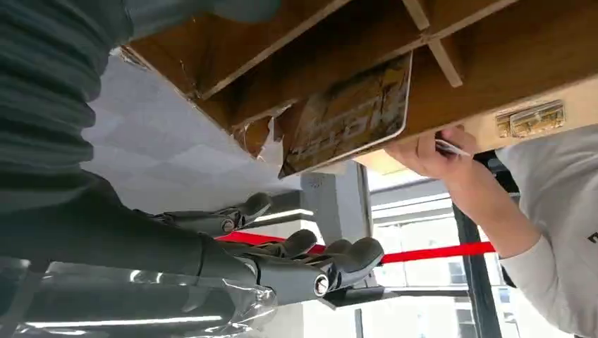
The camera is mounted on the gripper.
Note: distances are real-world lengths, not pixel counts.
the spot at 573,279 → the spot at 481,98 length: 0.7m.
camera-to-spot at 438,224 distance: 3.4m.
the spot at 410,233–the spot at 134,144 distance: 3.0m.
